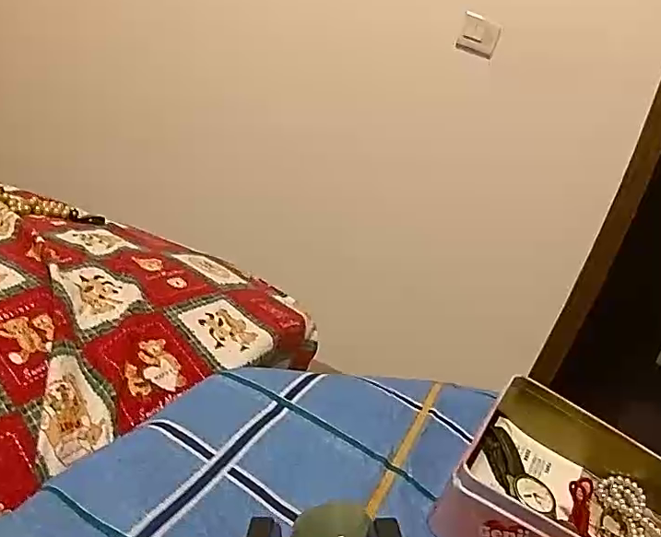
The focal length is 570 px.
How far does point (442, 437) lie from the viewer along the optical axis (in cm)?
37.4

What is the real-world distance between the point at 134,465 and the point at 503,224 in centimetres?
122.9

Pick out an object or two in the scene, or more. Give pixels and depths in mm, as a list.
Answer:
- blue checked cloth (147,492): 235 mm

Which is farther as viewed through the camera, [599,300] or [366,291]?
[599,300]

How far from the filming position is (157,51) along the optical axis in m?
1.428

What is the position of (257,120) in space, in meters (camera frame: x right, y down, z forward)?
(-0.182, -0.387, 1.422)

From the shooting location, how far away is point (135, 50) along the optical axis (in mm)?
1439

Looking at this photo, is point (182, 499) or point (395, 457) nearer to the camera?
point (182, 499)

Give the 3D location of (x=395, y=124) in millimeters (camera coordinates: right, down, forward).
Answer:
(157, -354, 1349)

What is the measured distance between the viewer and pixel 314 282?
1.496 m

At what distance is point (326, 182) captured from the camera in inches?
56.04

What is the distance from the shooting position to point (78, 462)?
0.782 ft

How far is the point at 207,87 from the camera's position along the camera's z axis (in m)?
1.425

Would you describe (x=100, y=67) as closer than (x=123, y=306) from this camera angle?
No

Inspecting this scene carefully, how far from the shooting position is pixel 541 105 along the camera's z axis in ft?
4.115

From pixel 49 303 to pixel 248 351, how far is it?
0.161 meters

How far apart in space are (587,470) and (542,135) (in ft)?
3.435

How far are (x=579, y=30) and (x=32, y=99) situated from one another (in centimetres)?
152.8
